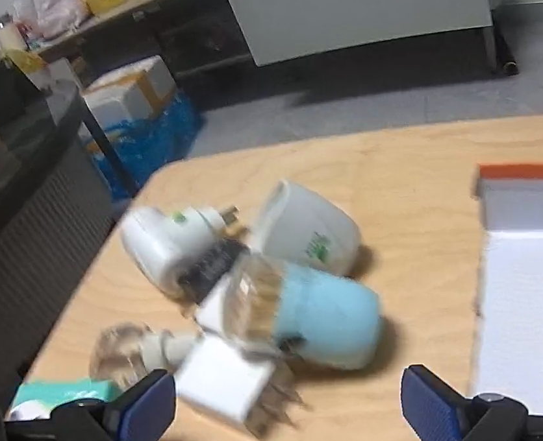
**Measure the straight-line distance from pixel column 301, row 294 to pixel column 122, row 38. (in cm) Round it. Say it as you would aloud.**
One hundred thirty-eight centimetres.

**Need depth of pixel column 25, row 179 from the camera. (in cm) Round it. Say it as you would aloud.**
Fifty-two centimetres.

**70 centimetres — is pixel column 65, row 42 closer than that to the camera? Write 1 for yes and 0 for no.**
0

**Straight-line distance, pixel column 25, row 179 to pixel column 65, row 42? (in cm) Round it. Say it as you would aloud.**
One hundred eight centimetres.

